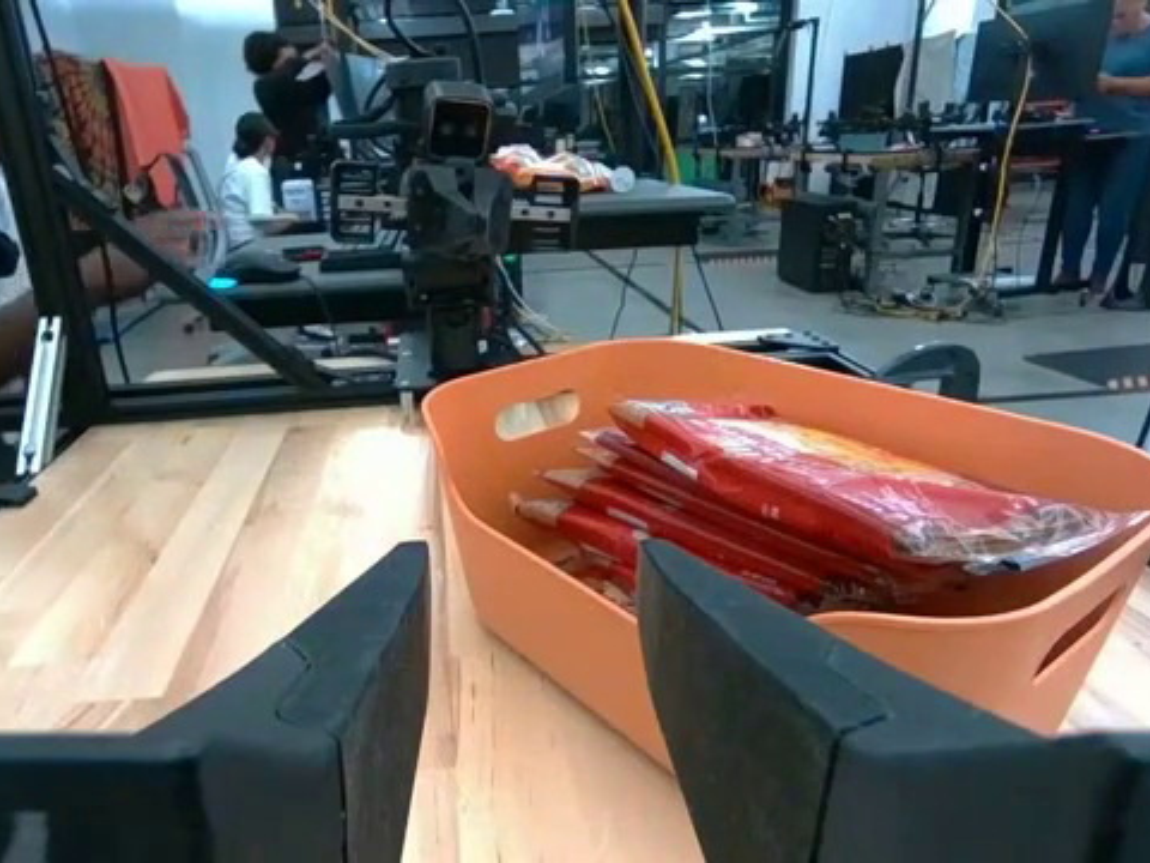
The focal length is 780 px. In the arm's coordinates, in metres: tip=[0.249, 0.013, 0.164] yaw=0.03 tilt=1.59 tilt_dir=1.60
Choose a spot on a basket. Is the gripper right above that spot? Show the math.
Basket: at (997, 643)
Spot straight below the gripper: below the image
Offset right in the image ≈ 0.125 m
Offset up in the image ≈ 0.076 m
Image right, in the arm's axes = (cos(yaw), sin(yaw)) = (cos(0.03), sin(0.03)) = (1.000, 0.030)
Image up, in the arm's axes = (-sin(yaw), cos(yaw)) = (-0.030, 1.000)
Move = offset right · image right + offset up · image up = 0.125 · (1.000, 0.030) + 0.076 · (-0.030, 1.000) = (0.123, 0.080) m
Goal = tip + move = (0.249, 0.013) + (0.123, 0.080) = (0.372, 0.093) m
Distance to move = √(0.123² + 0.080²) = 0.147 m
Lined up (within 0.02 m)? 0.147 ≥ 0.02, so no
